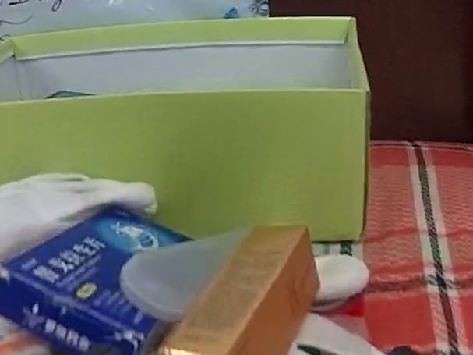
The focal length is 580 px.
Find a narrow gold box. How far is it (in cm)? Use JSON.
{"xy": [230, 346], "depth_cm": 17.3}
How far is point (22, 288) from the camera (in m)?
0.181
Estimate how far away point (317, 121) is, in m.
0.280
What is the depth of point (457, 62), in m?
0.417
